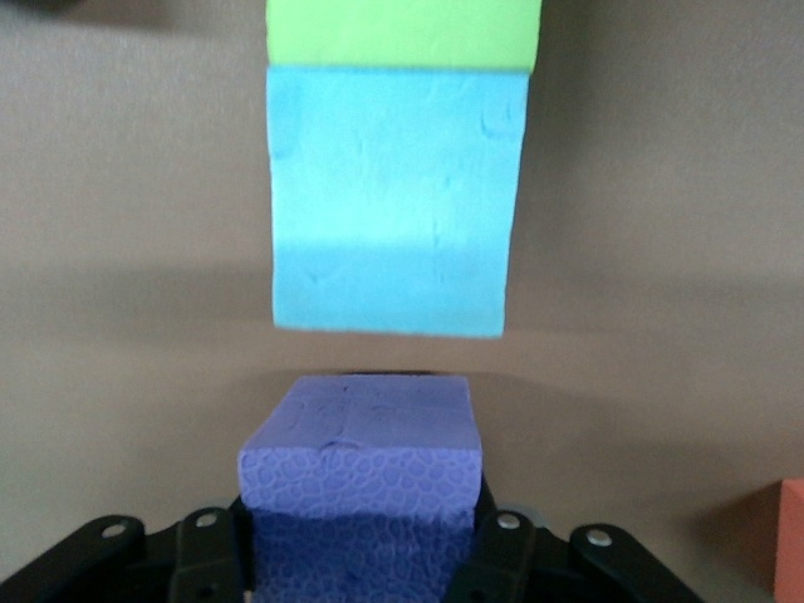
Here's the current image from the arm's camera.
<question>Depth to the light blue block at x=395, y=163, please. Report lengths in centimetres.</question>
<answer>12 cm</answer>
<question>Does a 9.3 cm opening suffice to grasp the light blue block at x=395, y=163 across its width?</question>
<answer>yep</answer>
